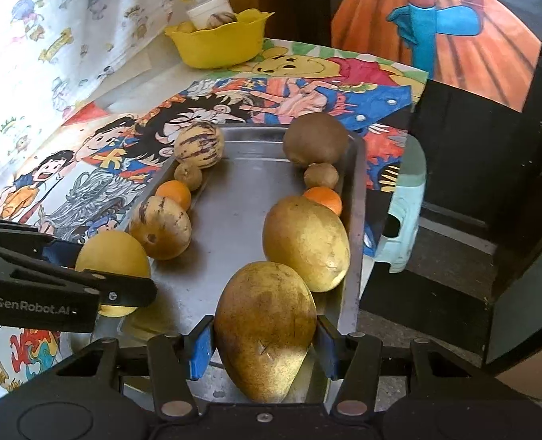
How much is the distance from the brownish mango located at (265, 330) to the spot at pixel (390, 45)? A rough figure will do.
Answer:
around 84 cm
Work out how far the kiwi located at (315, 139) is from the camera's viewpoint. A rough figure will do.
Answer:
around 25 cm
At what distance from the camera does the pale green stool located at (407, 214) appear? A rough figure will do.
Answer:
around 74 cm
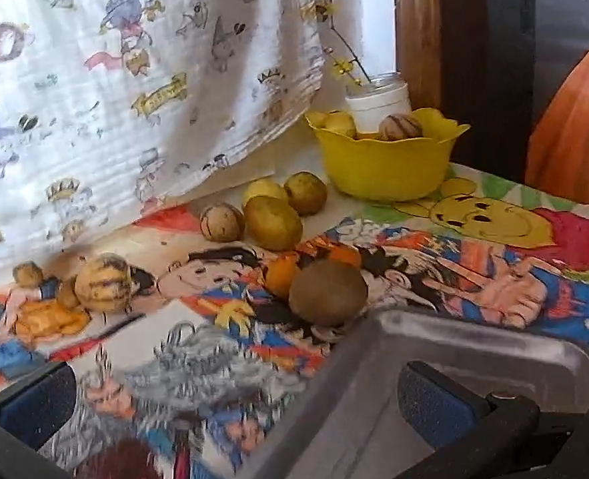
How much is the distance from the striped yellow melon located at (103, 283) to the spot at pixel (543, 332)? A rough figure will do.
Answer:
around 36 cm
Work out how far the grey metal tray located at (377, 404) is from the camera's viewpoint. A rough figure will do.
Answer:
around 32 cm
At what distance from the camera does the spot at pixel (255, 79) appear? A rough figure will do.
Answer:
around 58 cm
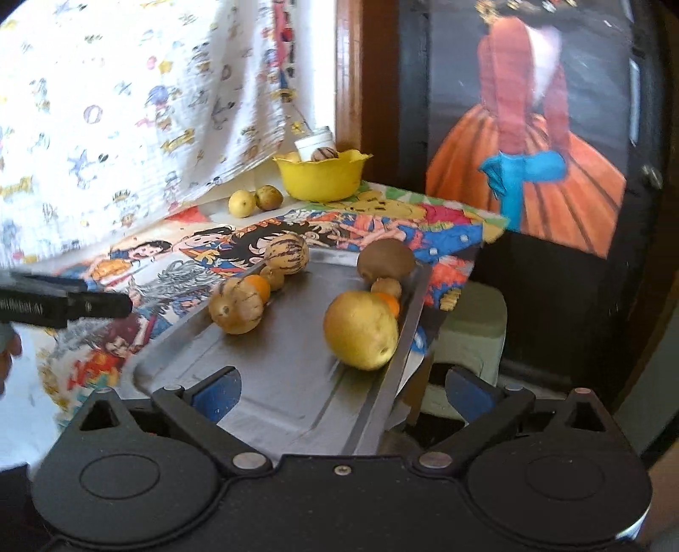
How much is the distance from the flat grey metal tray located at (297, 381) to the spot at pixel (453, 47)? A rough figure will do.
Answer:
around 91 cm
Work out how far the flat grey metal tray located at (297, 381) is from the camera's viewpoint. A rough figure will do.
Answer:
around 22 cm
At what distance from the camera does the spot at pixel (325, 292) appear? A rough figure will do.
Answer:
around 34 cm
